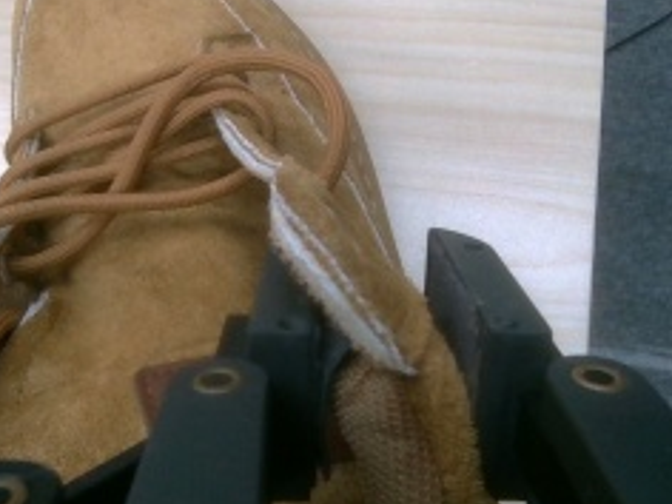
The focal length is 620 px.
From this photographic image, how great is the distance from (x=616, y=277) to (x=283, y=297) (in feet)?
3.24

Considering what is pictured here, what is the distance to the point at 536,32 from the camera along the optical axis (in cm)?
23.3

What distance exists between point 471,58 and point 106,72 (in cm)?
13.3

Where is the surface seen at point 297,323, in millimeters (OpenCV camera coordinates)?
(-5, 9, 82)

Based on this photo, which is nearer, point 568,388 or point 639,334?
point 568,388

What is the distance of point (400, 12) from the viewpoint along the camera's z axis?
242mm

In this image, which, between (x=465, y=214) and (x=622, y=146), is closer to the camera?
(x=465, y=214)

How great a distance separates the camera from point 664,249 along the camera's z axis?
0.97 meters

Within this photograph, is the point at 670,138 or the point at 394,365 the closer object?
the point at 394,365

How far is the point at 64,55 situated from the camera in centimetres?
17.9

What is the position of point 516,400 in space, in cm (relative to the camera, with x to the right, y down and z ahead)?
(2.3, 1.9, 8.1)

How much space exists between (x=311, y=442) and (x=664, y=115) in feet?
3.65

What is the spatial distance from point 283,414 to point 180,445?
19mm

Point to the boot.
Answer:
[146, 84]

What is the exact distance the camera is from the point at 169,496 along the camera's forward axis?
5.6 centimetres

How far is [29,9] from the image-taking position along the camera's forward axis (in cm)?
19.1

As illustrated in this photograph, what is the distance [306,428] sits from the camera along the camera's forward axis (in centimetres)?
8.0

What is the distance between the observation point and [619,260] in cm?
97.8
